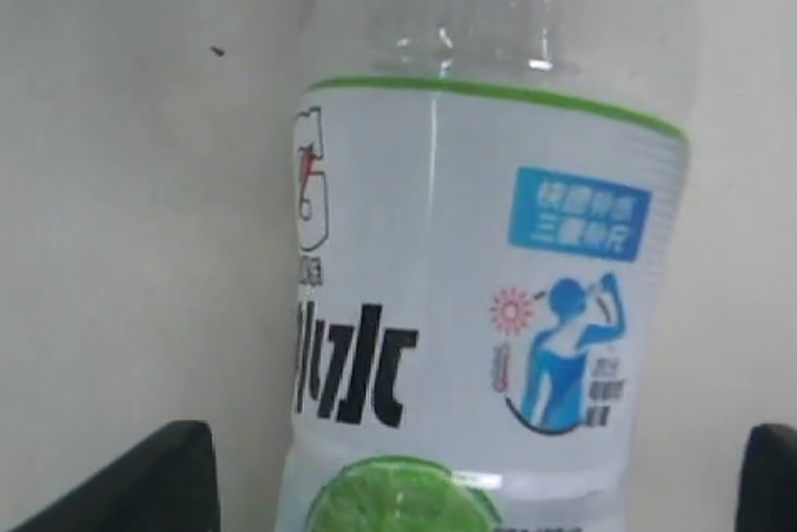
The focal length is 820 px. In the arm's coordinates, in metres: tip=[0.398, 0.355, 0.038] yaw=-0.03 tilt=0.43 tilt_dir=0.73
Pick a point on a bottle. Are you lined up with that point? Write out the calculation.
Bottle: pixel (500, 39)
Going straight down, the gripper lands at: (487, 485)
Gap right in the image ≈ 0.004 m
Gap up in the image ≈ 0.066 m
Image right, in the arm's axes = (cos(yaw), sin(yaw)) = (cos(-0.03), sin(-0.03)) = (1.000, -0.030)
Image up, in the arm's axes = (-sin(yaw), cos(yaw)) = (0.030, 1.000)
Move = gap right · image right + gap up · image up = 0.004 · (1.000, -0.030) + 0.066 · (0.030, 1.000) = (0.006, 0.066) m
Goal = tip + move = (0.398, 0.355) + (0.006, 0.066) = (0.404, 0.421) m
Length of the move = √(0.006² + 0.066²) = 0.066 m
Lined up (within 0.02 m)? 0.066 ≥ 0.02, so no
